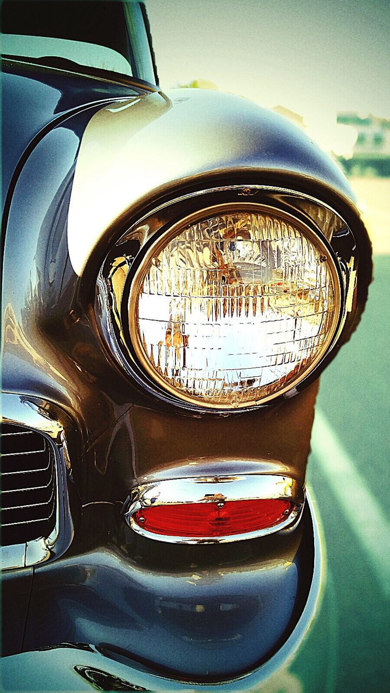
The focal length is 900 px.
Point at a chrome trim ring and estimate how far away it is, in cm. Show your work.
Pixel: (162, 225)
Opposite edges: (97, 319), (347, 227)
Span in pixels = √((347 - 97)² + (319 - 227)²) = 266 px
Physical span ≈ 21.6 cm
Distance = focal length × physical span / span in pixels = 900 × 21.6 / 266 = 73.1 cm
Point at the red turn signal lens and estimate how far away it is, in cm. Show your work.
Pixel: (214, 517)
Opposite edges: (136, 522), (290, 512)
Span in pixels = √((290 - 136)² + (522 - 512)²) = 154 px
Physical span ≈ 14.4 cm
Distance = focal length × physical span / span in pixels = 900 × 14.4 / 154 = 84.2 cm
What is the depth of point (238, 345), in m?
0.755
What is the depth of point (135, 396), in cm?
78.9
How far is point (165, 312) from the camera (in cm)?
73.9
